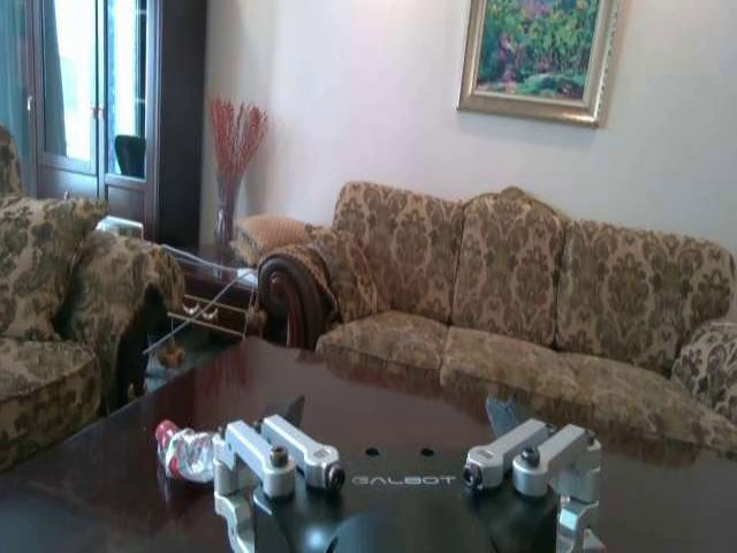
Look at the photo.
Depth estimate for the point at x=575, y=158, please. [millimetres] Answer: 2210
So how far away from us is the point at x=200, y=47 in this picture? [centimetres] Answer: 263.8
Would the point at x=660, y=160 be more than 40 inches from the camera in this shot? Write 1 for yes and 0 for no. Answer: 1
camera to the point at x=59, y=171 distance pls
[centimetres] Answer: 259.8
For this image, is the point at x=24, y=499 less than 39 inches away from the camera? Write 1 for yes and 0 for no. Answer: 1
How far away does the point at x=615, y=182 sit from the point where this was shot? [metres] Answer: 2.166
